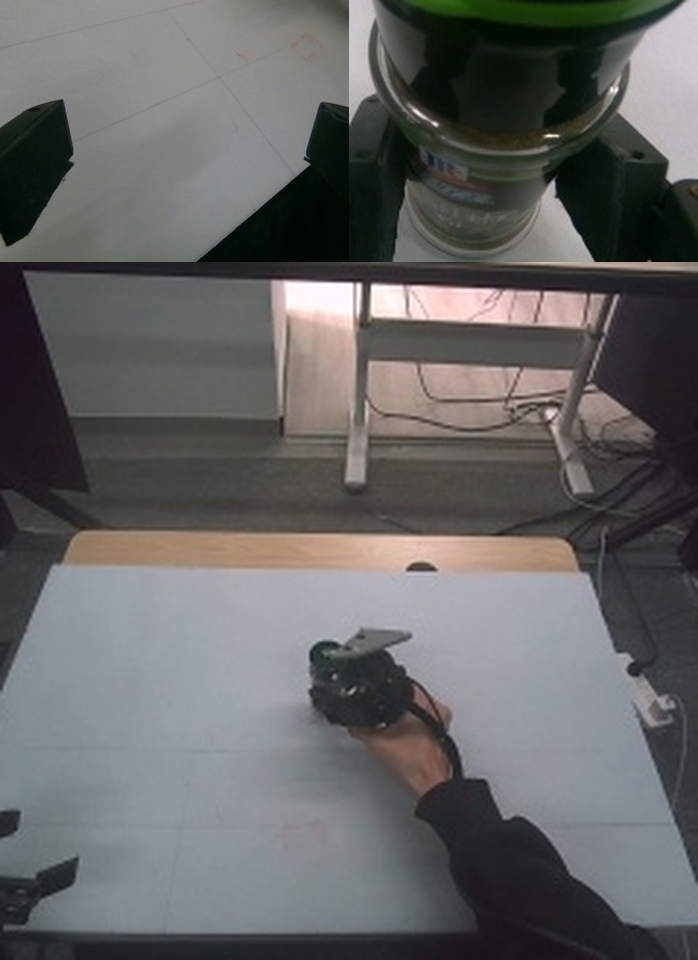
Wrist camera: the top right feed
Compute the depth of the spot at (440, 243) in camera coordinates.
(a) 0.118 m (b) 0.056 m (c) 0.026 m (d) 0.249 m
a
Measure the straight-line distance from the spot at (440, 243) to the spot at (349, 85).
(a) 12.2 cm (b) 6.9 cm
b
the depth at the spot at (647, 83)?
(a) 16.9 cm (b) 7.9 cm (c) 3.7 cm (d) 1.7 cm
a
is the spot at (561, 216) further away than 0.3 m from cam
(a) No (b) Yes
a
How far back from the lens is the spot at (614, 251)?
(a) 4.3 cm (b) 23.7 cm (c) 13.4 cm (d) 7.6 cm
d
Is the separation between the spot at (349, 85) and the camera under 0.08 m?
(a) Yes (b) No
b
